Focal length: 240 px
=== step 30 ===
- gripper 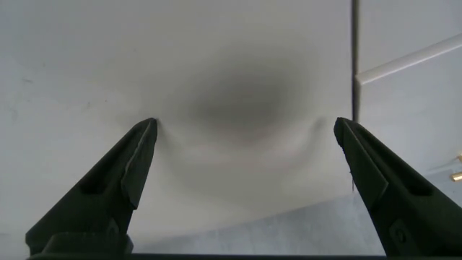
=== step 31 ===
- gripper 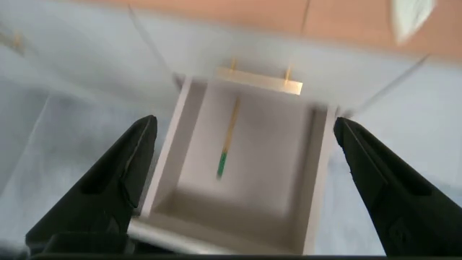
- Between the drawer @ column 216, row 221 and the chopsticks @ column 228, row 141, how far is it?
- ~20.5 centimetres
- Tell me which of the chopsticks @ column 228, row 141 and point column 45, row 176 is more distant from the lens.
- Point column 45, row 176
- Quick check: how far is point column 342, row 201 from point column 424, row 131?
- ~57.2 centimetres
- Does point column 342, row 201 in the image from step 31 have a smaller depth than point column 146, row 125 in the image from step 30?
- No
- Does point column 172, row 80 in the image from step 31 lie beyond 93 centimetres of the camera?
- No
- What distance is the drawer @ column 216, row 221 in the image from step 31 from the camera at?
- ~59.1 centimetres
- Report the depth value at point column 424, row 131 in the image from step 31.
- ~38.8 centimetres
